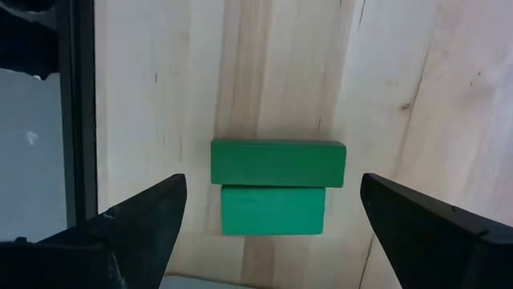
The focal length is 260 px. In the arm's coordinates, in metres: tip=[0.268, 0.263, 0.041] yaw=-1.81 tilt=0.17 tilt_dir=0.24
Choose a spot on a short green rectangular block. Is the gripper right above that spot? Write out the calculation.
Short green rectangular block: pixel (277, 164)
Going straight down, the gripper lands at: (279, 162)
Error right in the picture ≈ -0.001 m
Error up in the picture ≈ 0.000 m
Picture right, in the arm's axes = (cos(yaw), sin(yaw)) = (cos(-1.81), sin(-1.81)) = (-0.237, -0.972)
Picture up, in the arm's axes = (-sin(yaw), cos(yaw)) = (0.972, -0.237)
Move = error right * picture right + error up * picture up = -0.001 * (-0.237, -0.972) + 0.000 * (0.972, -0.237) = (0.000, 0.001) m
Goal = tip + move = (0.268, 0.263) + (0.000, 0.001) = (0.268, 0.264) m
Distance to move = sqrt(0.000^2 + 0.001^2) = 0.001 m
Lined up (within 0.02 m)? 0.001 < 0.02, so yes
